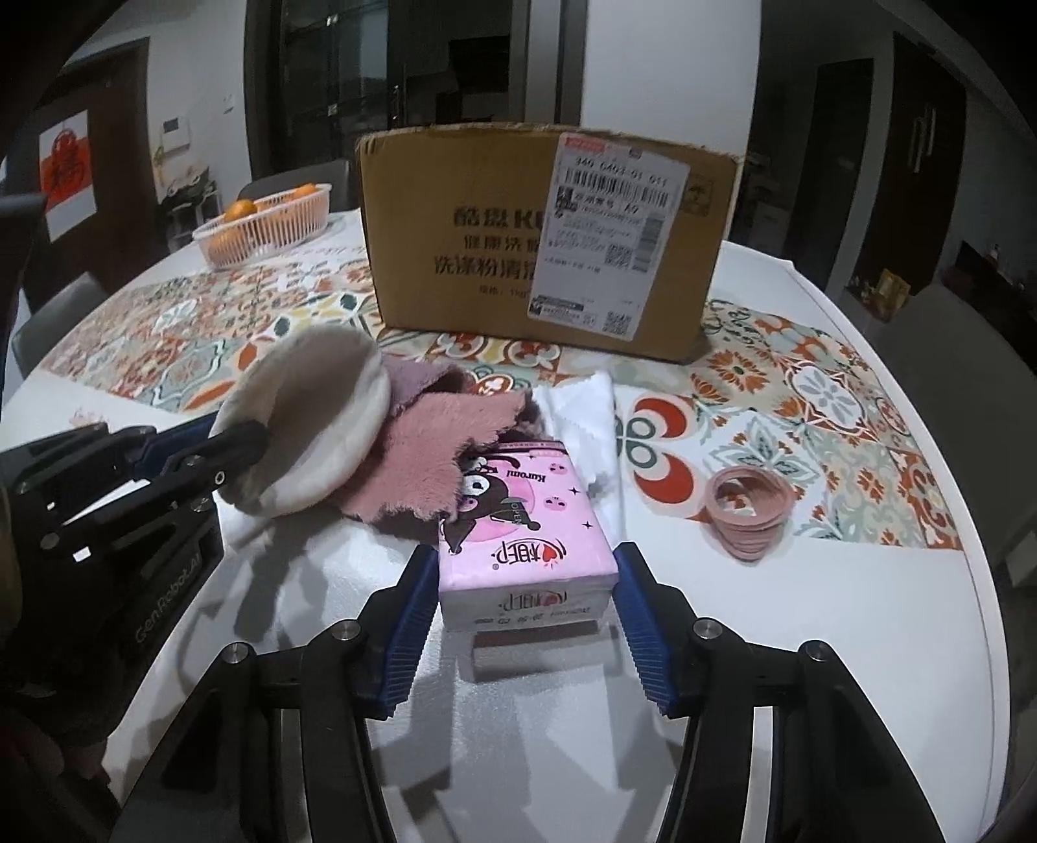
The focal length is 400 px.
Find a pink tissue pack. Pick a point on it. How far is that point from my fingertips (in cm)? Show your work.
Where the fingertips would meet: at (527, 557), depth: about 12.9 cm
Pink tissue pack: at (524, 551), depth: about 11.1 cm
Forward = object depth - fingertip depth = 11.1 - 12.9 = -1.8 cm
Right of the fingertips: about -0.1 cm
Down from the fingertips: about -0.7 cm
Distance = sqrt(forward^2 + right^2 + down^2) = sqrt((-1.8)^2 + (-0.1)^2 + (-0.7)^2) = 1.9 cm
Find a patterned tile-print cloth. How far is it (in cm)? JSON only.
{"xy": [779, 396], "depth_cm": 24.9}
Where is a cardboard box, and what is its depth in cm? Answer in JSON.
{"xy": [455, 200], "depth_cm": 20.3}
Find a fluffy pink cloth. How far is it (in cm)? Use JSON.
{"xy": [408, 472], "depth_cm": 15.8}
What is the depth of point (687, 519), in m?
0.176
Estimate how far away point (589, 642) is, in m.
0.136
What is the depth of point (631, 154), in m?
0.167
